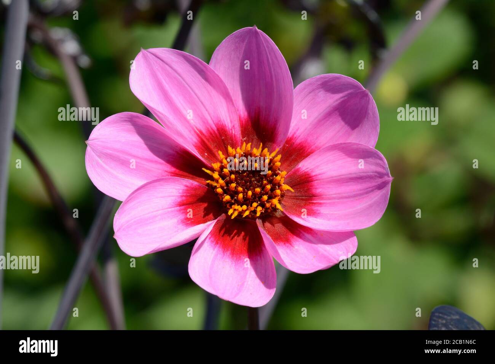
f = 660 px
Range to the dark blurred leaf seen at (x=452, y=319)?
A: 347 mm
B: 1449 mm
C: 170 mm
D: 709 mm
C
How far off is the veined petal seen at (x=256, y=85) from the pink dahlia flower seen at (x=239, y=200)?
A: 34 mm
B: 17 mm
A
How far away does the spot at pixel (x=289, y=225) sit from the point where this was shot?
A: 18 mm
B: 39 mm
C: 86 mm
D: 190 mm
D
